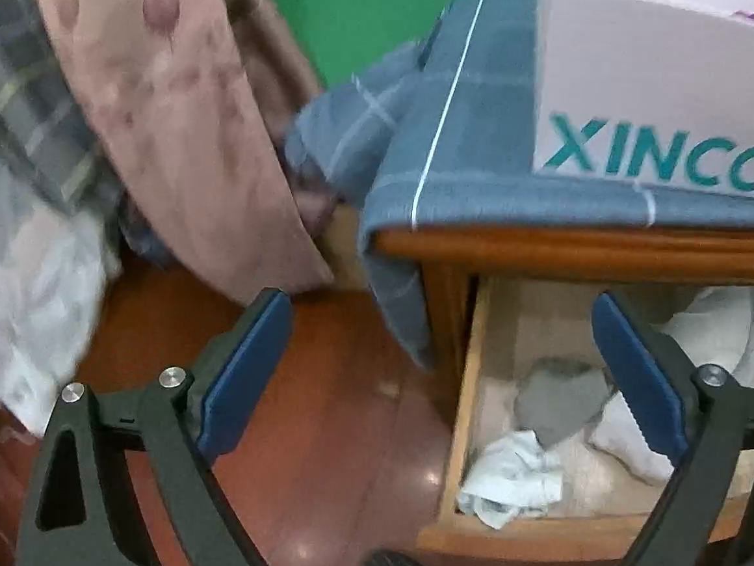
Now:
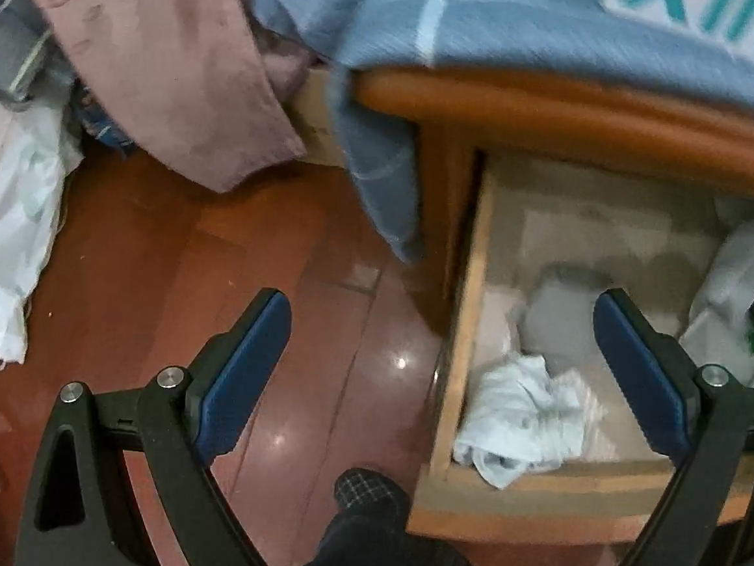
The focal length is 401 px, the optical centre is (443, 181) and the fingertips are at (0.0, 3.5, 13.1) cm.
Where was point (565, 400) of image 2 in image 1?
[550, 461]
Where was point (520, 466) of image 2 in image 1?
[512, 510]
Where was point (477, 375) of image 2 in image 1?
[479, 447]
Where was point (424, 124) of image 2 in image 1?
[423, 262]
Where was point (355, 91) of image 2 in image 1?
[370, 244]
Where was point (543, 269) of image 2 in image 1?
[532, 363]
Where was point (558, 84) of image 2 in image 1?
[499, 232]
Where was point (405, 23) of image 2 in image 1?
[399, 200]
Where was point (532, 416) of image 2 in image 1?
[521, 472]
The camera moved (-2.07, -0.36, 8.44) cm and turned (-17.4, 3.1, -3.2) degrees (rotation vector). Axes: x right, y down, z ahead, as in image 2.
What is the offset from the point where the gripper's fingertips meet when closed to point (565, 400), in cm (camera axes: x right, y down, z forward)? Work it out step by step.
In image 1: (550, 461)
Lens distortion: too large to triangulate
Depth by eye ~ 23.0 cm
Right of the camera ~ 8.2 cm
Down from the camera ~ 14.6 cm
From the fingertips = (right, down, depth) - fingertips = (8.2, 14.6, 23.0) - (0.0, 3.5, 13.1) = (8.2, 11.1, 9.9) cm
Is that point where the fingertips would close? no
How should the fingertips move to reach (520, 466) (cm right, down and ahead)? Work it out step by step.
In image 1: (512, 510)
Lens distortion: too large to triangulate
Depth by eye ~ 18.6 cm
Right of the camera ~ 4.5 cm
Down from the camera ~ 16.4 cm
From the fingertips = (right, down, depth) - fingertips = (4.5, 16.4, 18.6) - (0.0, 3.5, 13.1) = (4.5, 12.9, 5.5) cm
Is that point where the fingertips would close? no
